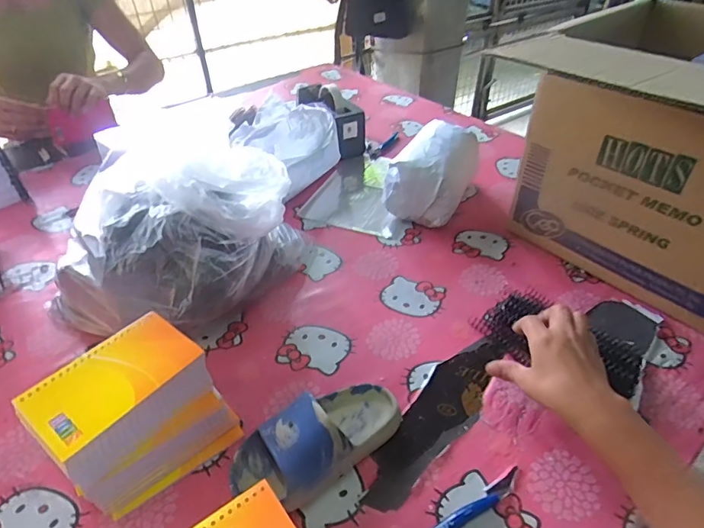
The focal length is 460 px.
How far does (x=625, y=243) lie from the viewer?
60.1cm

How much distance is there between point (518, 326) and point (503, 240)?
0.256 metres

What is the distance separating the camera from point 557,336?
45.2cm

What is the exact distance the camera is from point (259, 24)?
6.075 ft

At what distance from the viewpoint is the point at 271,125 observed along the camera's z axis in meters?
0.904

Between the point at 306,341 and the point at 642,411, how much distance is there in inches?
15.01

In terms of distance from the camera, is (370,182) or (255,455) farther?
(370,182)

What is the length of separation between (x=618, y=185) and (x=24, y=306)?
31.00 inches

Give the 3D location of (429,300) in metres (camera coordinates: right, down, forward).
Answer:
(0.105, 0.049, 0.631)

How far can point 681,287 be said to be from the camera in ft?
1.863

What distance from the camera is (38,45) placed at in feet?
3.684

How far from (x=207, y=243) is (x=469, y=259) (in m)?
0.378

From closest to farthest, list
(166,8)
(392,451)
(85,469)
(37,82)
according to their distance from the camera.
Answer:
(85,469), (392,451), (37,82), (166,8)

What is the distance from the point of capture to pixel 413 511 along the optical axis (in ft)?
1.376

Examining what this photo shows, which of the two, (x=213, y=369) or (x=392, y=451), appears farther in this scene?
(x=213, y=369)

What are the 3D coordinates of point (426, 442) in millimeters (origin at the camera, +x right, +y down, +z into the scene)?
(76, 182, 473)

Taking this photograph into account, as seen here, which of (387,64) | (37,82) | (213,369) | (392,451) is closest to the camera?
(392,451)

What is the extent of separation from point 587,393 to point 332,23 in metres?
2.026

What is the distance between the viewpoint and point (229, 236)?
0.537 m

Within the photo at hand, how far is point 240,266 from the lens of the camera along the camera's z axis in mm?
557

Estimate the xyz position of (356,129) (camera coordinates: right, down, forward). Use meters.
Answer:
(0.009, -0.264, 0.912)

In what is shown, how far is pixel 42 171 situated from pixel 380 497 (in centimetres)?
91.2

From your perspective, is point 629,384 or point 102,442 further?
point 629,384
